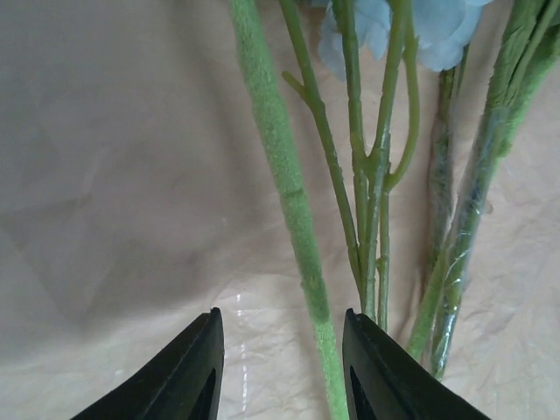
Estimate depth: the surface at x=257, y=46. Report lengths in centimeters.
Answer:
Somewhere near 9.6 cm.
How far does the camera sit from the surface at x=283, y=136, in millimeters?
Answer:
Around 104 mm.
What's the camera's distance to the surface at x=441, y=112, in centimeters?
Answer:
The camera is 12.5 cm from the surface at x=441, y=112.
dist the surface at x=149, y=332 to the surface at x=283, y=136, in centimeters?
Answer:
roughly 7.2 cm
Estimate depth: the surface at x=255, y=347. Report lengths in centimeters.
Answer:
I'd estimate 11.7 cm.
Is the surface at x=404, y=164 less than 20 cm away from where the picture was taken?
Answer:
yes
